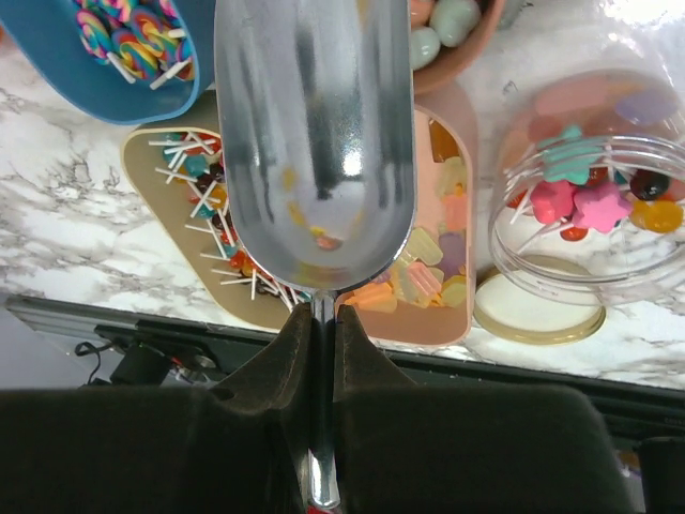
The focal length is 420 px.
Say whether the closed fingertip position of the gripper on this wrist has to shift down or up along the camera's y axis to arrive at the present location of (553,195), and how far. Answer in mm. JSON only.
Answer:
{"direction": "up", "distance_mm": 48}

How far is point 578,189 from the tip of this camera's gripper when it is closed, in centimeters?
12.9

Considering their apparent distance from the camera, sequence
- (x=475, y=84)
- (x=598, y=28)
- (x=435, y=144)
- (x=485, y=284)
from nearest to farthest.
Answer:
(x=598, y=28), (x=475, y=84), (x=435, y=144), (x=485, y=284)

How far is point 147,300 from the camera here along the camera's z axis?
1.619 ft

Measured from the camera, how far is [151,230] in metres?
0.377

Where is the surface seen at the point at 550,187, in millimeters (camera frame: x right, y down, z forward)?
(92, -32, 187)

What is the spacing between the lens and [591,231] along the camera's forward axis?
0.240 m

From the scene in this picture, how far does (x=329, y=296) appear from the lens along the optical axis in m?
0.115

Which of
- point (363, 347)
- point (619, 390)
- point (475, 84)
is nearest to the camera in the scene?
point (363, 347)

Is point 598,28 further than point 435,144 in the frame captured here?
No

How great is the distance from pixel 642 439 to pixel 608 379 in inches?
3.21

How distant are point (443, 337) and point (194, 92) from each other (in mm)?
216

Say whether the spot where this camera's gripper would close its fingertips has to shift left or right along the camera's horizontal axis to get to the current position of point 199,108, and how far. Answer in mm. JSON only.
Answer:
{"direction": "left", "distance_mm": 70}

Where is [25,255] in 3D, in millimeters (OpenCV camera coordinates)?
(-387, -5, 501)

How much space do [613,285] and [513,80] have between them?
15.4 cm

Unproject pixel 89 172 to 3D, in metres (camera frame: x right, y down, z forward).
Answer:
(-0.209, -0.070, 0.339)

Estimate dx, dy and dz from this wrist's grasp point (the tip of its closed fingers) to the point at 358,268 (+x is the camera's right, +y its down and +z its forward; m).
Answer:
(0.009, -0.017, -0.035)

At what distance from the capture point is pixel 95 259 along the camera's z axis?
0.454 meters

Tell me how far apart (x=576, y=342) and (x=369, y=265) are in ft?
0.823

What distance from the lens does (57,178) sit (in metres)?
0.358

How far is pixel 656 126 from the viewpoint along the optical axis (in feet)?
0.529

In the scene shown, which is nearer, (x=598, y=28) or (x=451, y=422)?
(x=451, y=422)

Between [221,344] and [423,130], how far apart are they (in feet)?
1.324

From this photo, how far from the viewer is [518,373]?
14.69 inches

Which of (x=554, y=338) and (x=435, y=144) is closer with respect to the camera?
(x=435, y=144)

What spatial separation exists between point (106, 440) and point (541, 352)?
36.2 centimetres

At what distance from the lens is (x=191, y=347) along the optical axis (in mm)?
541
